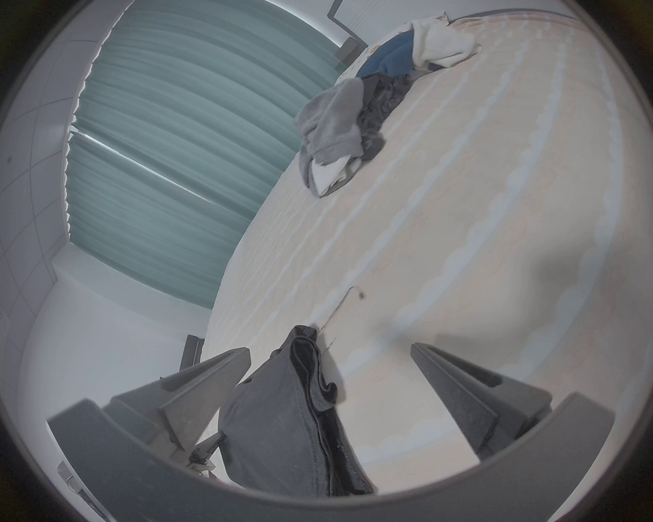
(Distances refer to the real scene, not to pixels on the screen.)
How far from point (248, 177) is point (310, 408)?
1.65 meters

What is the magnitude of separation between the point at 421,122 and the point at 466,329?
27.3cm

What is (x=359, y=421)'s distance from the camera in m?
0.11

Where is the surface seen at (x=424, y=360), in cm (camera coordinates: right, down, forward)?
(4.9, 5.0, 7.4)

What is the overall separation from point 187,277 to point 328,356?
245.9 centimetres

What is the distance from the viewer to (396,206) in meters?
0.18

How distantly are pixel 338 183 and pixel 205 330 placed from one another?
8.889 ft

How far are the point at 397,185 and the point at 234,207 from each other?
1.69 m

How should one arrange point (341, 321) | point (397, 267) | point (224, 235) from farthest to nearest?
point (224, 235) > point (341, 321) > point (397, 267)

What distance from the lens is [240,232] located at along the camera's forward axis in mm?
1690

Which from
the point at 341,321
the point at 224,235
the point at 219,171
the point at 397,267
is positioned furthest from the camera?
the point at 224,235

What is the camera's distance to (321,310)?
20.7 cm

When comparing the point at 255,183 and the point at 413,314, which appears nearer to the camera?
the point at 413,314

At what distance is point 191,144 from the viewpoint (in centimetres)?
106.0

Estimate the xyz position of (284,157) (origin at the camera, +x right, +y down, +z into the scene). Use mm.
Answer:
(-352, -877, 1330)

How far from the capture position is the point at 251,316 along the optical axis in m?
0.40

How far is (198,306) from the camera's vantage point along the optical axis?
2.19 m

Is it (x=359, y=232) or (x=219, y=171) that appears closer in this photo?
(x=359, y=232)

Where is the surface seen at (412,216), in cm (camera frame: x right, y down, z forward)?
(8.3, -4.4, 15.8)

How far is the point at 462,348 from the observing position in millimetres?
86

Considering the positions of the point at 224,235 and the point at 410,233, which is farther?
the point at 224,235

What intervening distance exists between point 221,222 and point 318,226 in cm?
167.2

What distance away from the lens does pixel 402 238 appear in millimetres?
158
